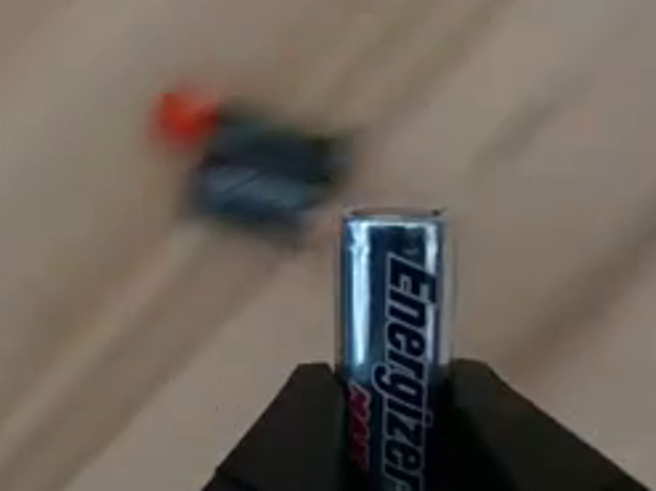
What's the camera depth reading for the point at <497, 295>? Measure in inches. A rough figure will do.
8 inches.

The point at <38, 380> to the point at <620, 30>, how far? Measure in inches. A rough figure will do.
7 inches.

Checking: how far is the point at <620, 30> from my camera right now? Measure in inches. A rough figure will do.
8 inches.

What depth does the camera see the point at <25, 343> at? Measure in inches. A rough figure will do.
9 inches.

